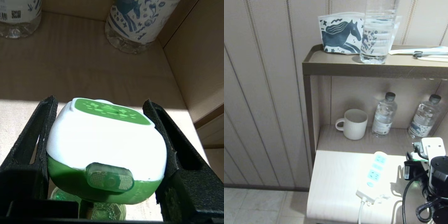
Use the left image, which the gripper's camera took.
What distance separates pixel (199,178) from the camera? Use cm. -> 7.5cm
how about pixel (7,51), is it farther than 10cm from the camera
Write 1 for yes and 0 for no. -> 1
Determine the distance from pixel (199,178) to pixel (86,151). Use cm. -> 4.0cm
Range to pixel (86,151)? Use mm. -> 71mm
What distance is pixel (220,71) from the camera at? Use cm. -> 21.5cm
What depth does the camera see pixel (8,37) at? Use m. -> 0.217m
